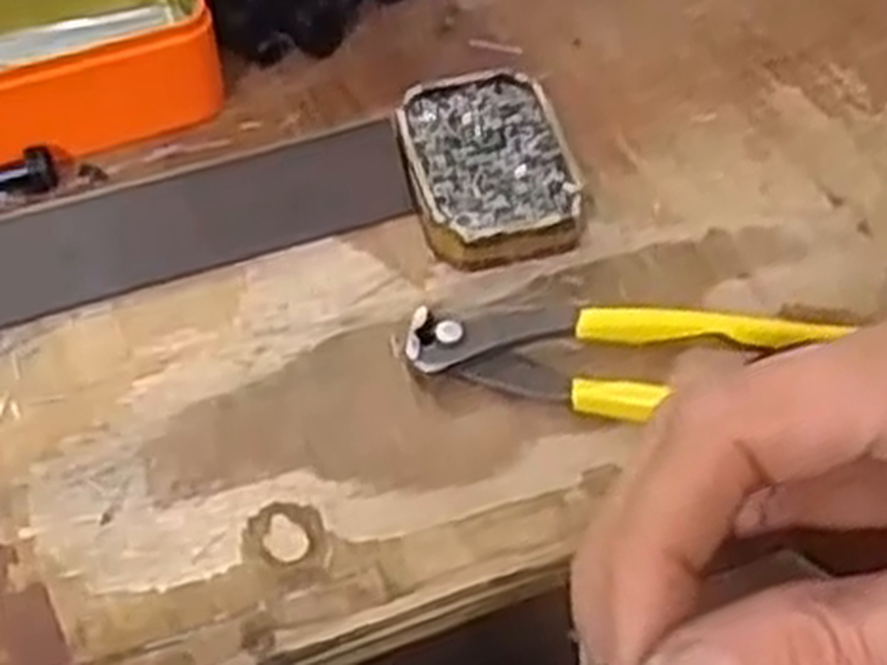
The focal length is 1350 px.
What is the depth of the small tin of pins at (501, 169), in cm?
52.4
